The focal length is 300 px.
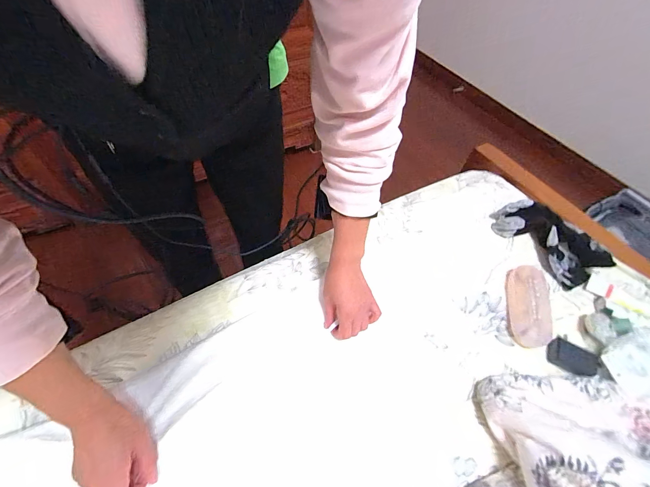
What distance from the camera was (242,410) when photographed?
1.490 ft

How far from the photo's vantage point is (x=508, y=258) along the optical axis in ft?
2.065

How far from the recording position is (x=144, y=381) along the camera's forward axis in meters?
0.434

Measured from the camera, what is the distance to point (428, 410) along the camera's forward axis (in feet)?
1.533

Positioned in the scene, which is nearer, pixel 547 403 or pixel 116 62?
pixel 116 62

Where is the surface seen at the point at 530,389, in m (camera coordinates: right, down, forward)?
(0.310, 0.221, 0.456)

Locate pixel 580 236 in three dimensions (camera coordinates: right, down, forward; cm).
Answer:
(54.5, -1.5, 64.4)

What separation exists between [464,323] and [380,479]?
0.285 meters

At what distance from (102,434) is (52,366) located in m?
0.091

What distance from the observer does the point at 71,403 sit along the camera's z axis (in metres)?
0.321

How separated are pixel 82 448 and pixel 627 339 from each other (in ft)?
2.619

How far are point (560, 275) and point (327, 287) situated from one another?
489 millimetres

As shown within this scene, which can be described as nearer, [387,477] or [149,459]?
[149,459]

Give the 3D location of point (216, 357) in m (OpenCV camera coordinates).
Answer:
(-0.166, 0.174, 0.463)

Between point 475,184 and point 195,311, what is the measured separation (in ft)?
2.318

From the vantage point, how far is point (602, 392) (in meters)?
0.483

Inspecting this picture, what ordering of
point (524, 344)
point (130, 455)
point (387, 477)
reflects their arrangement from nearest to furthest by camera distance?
point (130, 455), point (387, 477), point (524, 344)

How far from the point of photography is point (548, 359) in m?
0.542

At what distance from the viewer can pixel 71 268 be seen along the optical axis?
537 millimetres

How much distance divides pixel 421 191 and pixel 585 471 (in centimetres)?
56.8

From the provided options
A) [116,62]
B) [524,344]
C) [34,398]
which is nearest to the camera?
[116,62]

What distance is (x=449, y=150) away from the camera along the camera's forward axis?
955 millimetres
